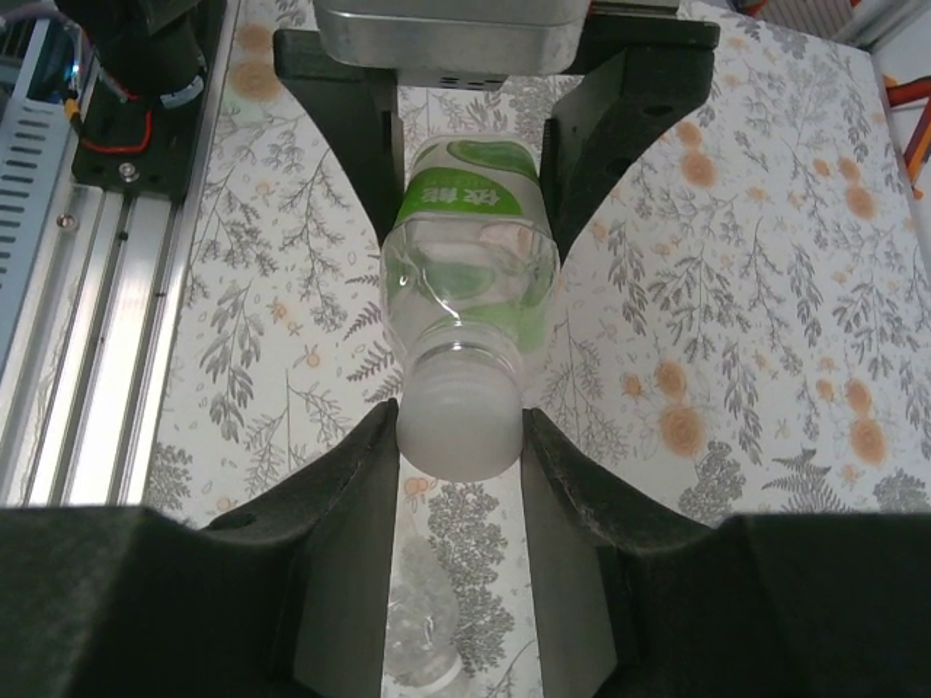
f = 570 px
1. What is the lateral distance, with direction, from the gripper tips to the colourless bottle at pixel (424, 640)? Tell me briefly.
Estimate: 1.0in to the left.
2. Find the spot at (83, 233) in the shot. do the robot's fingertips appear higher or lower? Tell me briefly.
In the shot, the robot's fingertips appear lower than the spot at (83, 233).
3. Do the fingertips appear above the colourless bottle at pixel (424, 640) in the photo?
Yes.
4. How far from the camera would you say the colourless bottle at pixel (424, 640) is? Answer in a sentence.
The camera is 14.1in from the colourless bottle at pixel (424, 640).
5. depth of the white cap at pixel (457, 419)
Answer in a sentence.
I'd estimate 5.4in.
